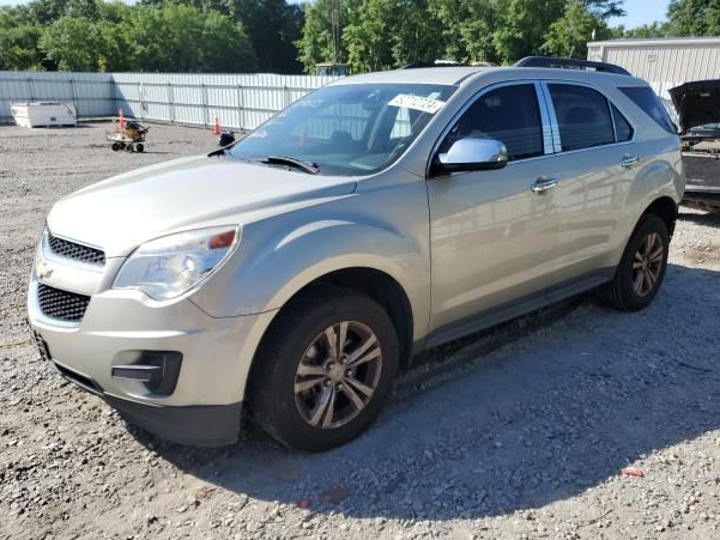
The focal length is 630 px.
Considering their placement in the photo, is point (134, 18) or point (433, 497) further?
point (134, 18)

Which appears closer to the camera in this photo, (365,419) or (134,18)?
(365,419)

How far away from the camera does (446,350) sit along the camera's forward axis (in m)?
4.49

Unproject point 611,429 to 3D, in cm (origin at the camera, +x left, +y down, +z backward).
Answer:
(-141, 89, -353)

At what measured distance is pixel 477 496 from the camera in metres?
2.94

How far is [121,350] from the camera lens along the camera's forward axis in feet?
8.92

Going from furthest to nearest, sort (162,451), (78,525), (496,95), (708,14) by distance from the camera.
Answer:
(708,14) > (496,95) > (162,451) > (78,525)

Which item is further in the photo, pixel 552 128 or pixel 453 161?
pixel 552 128

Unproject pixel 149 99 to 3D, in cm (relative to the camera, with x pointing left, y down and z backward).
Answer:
(973, -786, -2932)

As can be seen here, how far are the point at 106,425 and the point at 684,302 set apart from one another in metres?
4.83

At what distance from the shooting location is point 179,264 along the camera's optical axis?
2.71 metres

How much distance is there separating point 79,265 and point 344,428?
151 centimetres

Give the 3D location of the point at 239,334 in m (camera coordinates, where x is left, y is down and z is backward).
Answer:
(0.52, 0.28, -2.73)

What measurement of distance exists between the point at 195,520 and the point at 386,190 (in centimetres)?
180

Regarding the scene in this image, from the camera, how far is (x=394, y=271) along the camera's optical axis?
3250 millimetres

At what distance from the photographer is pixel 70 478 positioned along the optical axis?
10.0 feet

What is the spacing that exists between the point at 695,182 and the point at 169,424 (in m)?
7.97

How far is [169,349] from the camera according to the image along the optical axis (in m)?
2.67

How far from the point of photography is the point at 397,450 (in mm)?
3280

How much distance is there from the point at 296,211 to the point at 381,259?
51 cm

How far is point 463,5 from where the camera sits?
62098 mm

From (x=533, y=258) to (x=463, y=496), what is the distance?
1.73 meters

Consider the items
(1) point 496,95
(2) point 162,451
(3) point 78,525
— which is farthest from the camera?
(1) point 496,95
